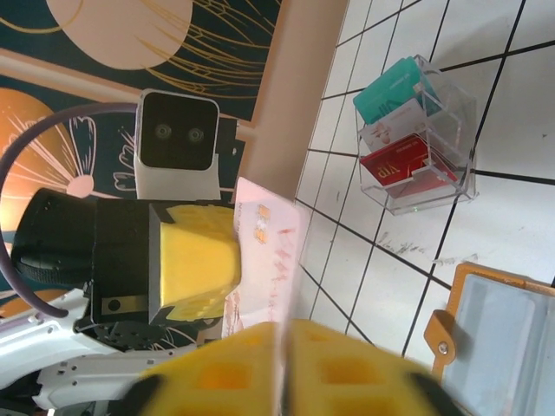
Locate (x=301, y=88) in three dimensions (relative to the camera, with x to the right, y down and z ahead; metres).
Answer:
(0.051, -0.259, 0.720)

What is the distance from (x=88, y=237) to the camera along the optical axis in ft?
0.762

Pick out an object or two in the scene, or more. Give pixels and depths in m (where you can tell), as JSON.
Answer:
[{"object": "teal card", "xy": [390, 87], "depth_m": 0.325}, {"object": "clear stand", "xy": [460, 113]}, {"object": "red card", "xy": [403, 165], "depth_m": 0.318}, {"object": "white card", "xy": [390, 132], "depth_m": 0.334}]

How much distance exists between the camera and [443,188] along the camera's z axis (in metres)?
0.300

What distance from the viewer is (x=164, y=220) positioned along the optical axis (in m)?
0.143

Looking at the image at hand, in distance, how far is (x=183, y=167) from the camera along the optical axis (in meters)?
0.197

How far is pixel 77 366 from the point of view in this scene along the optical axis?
0.423 metres

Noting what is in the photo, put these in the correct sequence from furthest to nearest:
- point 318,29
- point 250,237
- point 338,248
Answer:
point 318,29
point 338,248
point 250,237

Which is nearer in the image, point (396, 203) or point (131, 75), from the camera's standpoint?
point (396, 203)

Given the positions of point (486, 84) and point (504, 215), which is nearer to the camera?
point (504, 215)

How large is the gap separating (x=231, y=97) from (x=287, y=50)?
15.1cm

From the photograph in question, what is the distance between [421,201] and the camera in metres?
0.331

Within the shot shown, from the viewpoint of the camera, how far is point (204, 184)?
205 millimetres

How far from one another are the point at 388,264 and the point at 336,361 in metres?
0.323

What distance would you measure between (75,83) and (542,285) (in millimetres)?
740

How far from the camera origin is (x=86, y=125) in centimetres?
62.3

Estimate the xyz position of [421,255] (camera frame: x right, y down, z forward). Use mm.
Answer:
(139, 42, 327)

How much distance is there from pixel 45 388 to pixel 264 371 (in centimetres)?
46.2
